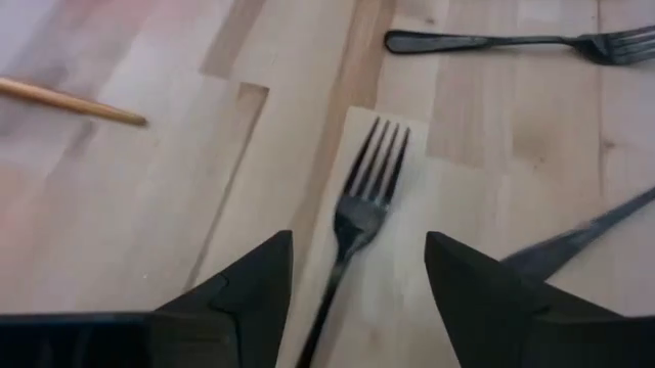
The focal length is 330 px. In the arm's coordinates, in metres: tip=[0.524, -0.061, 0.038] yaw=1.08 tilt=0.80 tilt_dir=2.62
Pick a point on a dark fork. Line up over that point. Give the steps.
Dark fork: pixel (360, 209)
Spot straight below the gripper: (351, 269)
Error right in the image ≈ 0.006 m
Error up in the image ≈ 0.027 m
Image right, in the arm's axes = (cos(yaw), sin(yaw)) = (cos(1.08), sin(1.08)) = (0.471, 0.882)
Image up, in the arm's axes = (-sin(yaw), cos(yaw)) = (-0.882, 0.471)
Move = error right · image right + error up · image up = 0.006 · (0.471, 0.882) + 0.027 · (-0.882, 0.471) = (-0.021, 0.018) m
Goal = tip + move = (0.524, -0.061) + (-0.021, 0.018) = (0.503, -0.043) m
Length of the move = √((-0.021)² + 0.018²) = 0.028 m
Lined up to begin with (within 0.02 m)? 0.028 ≥ 0.02, so no
